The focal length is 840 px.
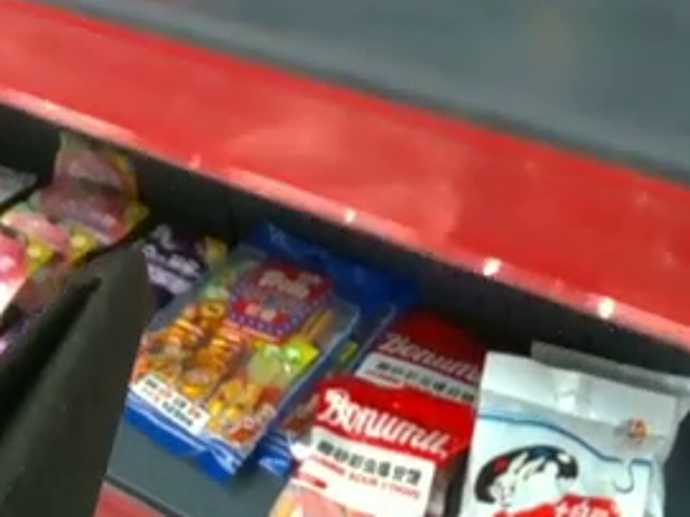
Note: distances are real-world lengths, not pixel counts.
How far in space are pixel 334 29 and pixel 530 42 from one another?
6.5cm

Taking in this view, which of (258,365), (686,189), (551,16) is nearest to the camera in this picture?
(686,189)

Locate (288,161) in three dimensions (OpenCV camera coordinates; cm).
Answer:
(-1.7, -3.1, 27.4)

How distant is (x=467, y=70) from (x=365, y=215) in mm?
55

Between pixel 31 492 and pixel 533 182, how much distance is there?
172 mm

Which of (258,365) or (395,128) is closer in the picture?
(395,128)

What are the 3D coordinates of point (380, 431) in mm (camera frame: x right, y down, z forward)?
(29, 131, 625)

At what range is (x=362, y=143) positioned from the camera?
0.258 m

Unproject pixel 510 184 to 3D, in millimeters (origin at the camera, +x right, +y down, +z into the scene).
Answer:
(47, -20, 235)

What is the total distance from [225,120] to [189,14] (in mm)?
42

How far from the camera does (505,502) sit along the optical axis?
1.876 ft

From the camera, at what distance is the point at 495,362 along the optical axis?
0.639 metres

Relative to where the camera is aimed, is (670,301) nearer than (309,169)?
Yes

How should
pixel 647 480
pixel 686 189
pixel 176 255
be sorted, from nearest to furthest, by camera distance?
pixel 686 189 → pixel 647 480 → pixel 176 255

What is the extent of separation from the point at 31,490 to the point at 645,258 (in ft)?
0.572

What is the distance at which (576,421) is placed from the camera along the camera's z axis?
1.998 ft

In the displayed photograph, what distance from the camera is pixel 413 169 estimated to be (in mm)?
251

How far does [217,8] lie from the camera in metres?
0.301

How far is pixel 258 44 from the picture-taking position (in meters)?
0.279

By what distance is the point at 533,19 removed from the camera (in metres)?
0.291

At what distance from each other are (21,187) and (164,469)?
1.475ft

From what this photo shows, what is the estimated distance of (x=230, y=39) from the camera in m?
0.282
